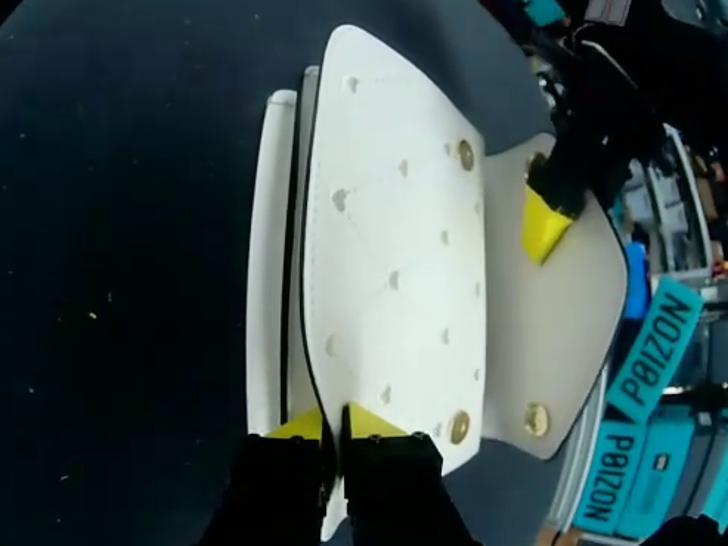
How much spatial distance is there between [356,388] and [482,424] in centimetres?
12.6

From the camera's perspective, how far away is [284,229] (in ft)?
0.452

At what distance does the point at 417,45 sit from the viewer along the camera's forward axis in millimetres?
235

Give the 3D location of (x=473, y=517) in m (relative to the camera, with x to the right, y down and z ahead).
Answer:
(0.107, 0.221, 0.210)

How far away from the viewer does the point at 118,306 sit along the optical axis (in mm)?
94

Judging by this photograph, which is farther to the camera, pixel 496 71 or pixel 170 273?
pixel 496 71

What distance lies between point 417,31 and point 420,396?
318 mm

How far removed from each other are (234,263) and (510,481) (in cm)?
33.2

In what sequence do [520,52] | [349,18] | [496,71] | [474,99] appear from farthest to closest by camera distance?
1. [520,52]
2. [496,71]
3. [474,99]
4. [349,18]

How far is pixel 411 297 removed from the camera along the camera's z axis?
132 mm

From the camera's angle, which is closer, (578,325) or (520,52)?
(578,325)

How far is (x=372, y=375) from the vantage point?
0.378ft

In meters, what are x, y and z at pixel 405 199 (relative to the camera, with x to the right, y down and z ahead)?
(0.018, -0.031, 0.130)

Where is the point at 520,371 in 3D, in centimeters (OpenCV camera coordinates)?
(9.2, 5.5, 15.9)

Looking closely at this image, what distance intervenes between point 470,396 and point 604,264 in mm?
103

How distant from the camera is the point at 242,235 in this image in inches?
5.09

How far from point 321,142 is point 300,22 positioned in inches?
5.81

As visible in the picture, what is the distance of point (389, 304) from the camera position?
122mm

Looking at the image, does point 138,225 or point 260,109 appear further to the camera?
point 260,109

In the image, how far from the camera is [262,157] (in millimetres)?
138

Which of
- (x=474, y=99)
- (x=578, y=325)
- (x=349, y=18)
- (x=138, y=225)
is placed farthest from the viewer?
(x=474, y=99)

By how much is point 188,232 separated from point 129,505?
12.8cm

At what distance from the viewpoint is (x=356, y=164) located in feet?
0.360
